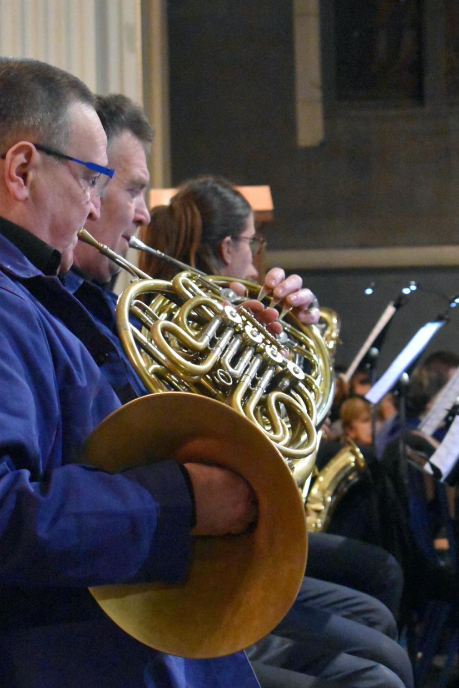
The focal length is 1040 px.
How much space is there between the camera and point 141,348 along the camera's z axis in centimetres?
151

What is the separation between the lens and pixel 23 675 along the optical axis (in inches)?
43.7

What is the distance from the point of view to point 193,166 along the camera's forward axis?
30.5 feet

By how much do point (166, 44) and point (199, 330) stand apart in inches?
318

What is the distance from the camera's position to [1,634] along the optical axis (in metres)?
1.13

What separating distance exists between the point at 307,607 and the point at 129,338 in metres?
0.80

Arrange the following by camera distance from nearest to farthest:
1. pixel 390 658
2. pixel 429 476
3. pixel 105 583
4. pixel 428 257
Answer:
pixel 105 583 < pixel 390 658 < pixel 429 476 < pixel 428 257

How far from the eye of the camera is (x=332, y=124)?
940 cm

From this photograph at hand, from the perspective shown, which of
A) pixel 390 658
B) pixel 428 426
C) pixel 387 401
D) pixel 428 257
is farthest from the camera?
pixel 428 257

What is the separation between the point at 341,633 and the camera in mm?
1887

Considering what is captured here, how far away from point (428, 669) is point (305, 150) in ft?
21.7

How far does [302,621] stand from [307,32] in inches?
327

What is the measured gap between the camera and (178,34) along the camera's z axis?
936cm

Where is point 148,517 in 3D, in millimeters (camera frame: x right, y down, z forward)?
(-86, 184, 1097)

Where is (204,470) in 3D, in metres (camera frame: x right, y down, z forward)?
(-0.03, 0.14, 1.15)

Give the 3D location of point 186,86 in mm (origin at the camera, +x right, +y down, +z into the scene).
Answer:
(-382, -2307, 9358)

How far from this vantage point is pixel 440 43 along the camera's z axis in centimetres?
977

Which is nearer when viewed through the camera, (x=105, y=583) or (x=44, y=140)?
(x=105, y=583)

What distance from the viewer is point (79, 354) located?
1240 mm

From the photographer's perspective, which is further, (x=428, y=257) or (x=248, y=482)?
(x=428, y=257)

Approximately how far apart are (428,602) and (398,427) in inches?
37.1

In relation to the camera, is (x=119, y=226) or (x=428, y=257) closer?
(x=119, y=226)

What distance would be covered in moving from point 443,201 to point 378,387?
21.3ft
